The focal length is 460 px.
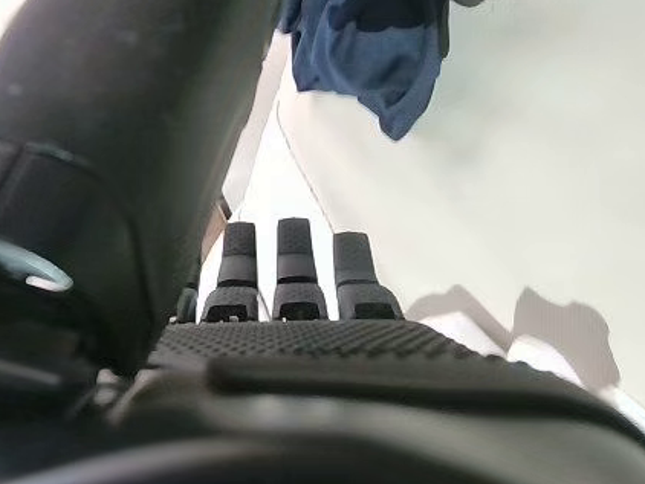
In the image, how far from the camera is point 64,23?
5.2 cm

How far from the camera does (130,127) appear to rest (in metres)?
0.052

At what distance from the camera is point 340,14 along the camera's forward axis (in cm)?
34.1

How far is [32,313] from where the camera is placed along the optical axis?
0.051 m

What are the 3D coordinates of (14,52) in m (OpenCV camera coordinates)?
(-0.037, -0.023, 0.050)

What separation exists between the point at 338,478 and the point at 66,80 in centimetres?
5.2

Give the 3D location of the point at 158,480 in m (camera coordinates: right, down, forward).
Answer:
(-0.017, 0.024, 0.047)

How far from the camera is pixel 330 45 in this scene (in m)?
0.353

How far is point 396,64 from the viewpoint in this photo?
0.365 meters

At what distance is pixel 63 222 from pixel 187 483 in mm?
30

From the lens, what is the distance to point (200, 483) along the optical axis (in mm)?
48

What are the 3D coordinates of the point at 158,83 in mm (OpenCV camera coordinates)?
(-20, -20, 55)

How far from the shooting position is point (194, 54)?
0.196 ft

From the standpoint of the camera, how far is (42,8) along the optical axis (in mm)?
52

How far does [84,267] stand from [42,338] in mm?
10
